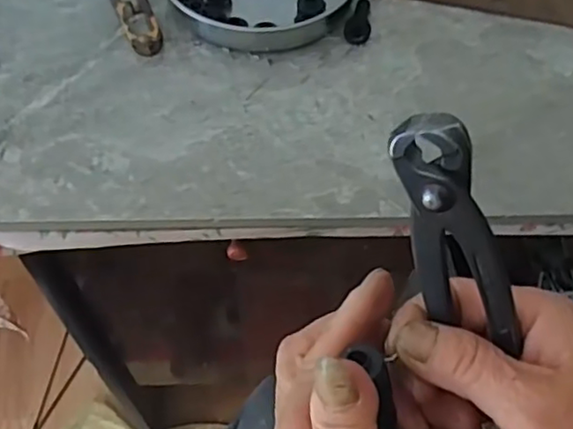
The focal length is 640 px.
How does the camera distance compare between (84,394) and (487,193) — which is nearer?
(487,193)

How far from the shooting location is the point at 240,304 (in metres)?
1.061

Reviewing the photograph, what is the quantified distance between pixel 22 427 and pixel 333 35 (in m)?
0.915

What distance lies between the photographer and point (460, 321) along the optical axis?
0.257m

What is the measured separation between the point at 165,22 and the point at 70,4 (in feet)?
0.230

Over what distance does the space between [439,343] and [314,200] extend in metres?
0.150

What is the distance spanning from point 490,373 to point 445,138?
3.46 inches

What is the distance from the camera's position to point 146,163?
1.263 ft

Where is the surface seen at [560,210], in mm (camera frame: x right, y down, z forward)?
(162, -2, 373)

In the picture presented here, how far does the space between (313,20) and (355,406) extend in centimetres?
29.2

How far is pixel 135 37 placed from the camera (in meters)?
0.430

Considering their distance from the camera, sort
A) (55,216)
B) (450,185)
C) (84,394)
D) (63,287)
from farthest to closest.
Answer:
(84,394), (63,287), (55,216), (450,185)

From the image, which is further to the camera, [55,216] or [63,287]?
[63,287]

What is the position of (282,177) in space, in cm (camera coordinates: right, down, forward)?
(-0.2, -2.2, 38.2)

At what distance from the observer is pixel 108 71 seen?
1.396ft

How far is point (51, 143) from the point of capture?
39.2 cm

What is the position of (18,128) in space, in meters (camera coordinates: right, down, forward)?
(-0.165, -0.053, 0.398)

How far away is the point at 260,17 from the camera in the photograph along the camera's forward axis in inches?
17.69

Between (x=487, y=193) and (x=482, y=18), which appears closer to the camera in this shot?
(x=487, y=193)

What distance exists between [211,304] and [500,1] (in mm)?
719

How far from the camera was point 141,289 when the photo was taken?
101.3 centimetres

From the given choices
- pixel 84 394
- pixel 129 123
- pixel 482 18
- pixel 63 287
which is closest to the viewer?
pixel 129 123

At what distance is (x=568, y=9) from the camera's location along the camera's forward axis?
0.459 metres
